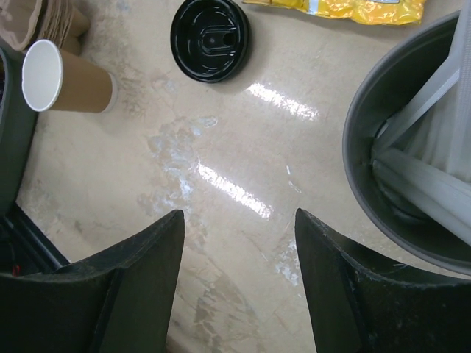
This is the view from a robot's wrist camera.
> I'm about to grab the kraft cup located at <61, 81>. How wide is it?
Just about 7.0cm.
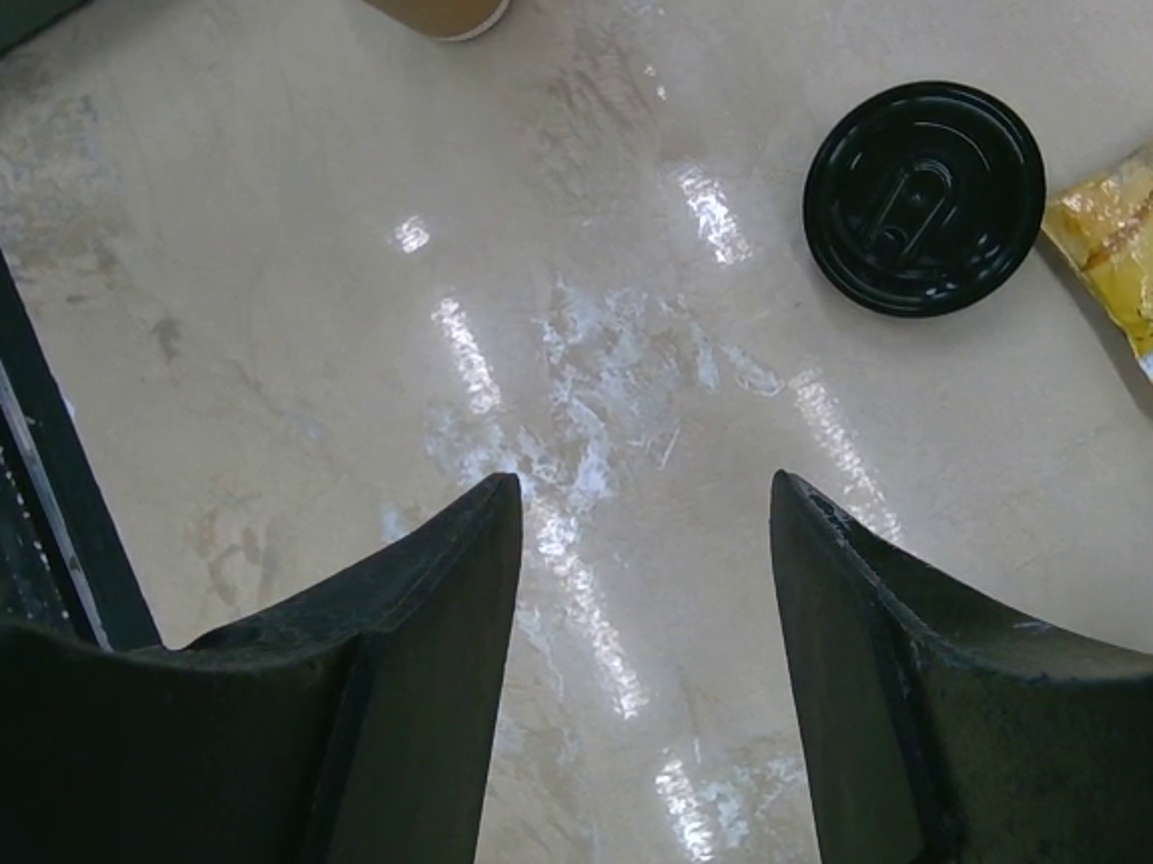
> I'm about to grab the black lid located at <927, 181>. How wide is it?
Just about 9.1cm.
